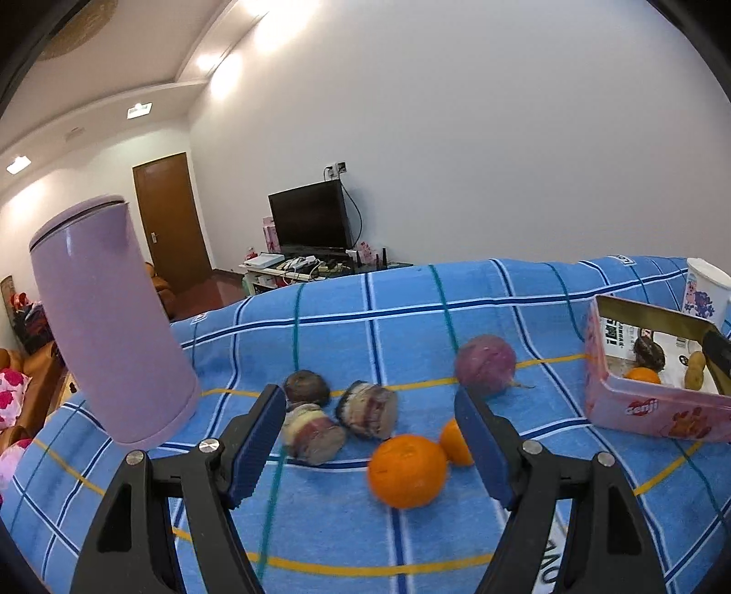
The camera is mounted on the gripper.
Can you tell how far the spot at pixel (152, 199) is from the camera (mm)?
2950 mm
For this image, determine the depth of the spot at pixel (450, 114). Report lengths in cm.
106.7 cm
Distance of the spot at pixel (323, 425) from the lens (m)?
0.175 m
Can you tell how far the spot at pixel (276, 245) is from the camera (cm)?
230.7 cm
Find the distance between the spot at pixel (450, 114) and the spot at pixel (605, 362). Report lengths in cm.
137.9 cm
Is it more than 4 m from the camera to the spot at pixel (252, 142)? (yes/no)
no
